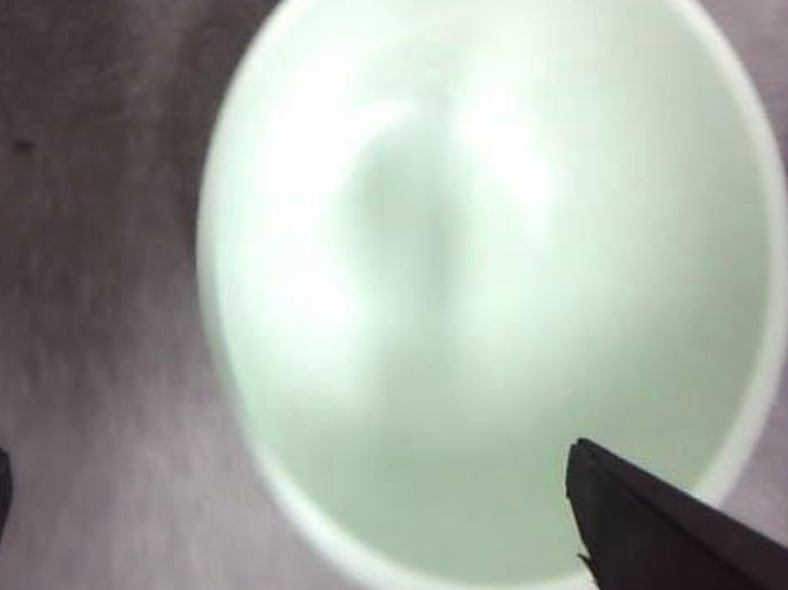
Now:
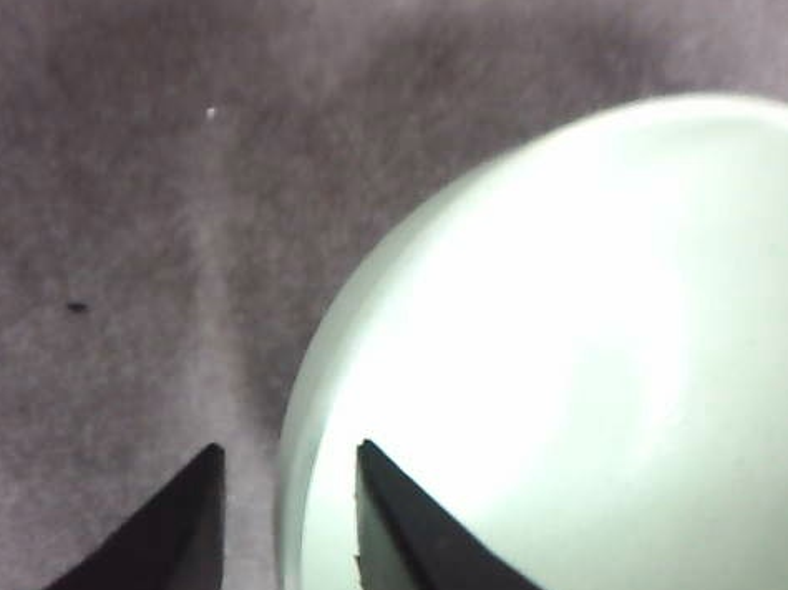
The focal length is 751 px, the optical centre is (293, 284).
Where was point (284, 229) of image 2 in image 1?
[202, 87]
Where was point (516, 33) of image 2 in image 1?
out of view
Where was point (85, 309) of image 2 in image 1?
[30, 147]
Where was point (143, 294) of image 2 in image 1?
[81, 136]
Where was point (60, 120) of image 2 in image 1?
out of view
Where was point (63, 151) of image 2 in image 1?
[10, 10]
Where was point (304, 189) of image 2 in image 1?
[218, 54]
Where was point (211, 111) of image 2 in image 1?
out of view
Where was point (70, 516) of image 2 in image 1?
[18, 335]
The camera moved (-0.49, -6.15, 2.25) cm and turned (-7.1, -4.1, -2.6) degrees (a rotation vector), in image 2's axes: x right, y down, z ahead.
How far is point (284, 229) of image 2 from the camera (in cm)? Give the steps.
Same point in image 1: (202, 87)
Lens distortion: small
Corrected for the turn = (202, 87) rotated by (7.1, 4.1, 2.6) degrees = (265, -18)
Shift in y = -18 - 229 = -247 px
Pixels from centre = -18 - 284 = -302 px
Depth = (focal length * move down - pixels from centre * move ahead) / shift = (751 * (-6.15) - (-302) * 2.25) / (-247) = (-4618.65 - (-679.5)) / (-247) = -3939.15 / (-247) = 15.9 cm
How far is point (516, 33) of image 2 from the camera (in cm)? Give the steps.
Same point in image 1: out of view, so can't triangulate
Depth ≈ 16.7 cm
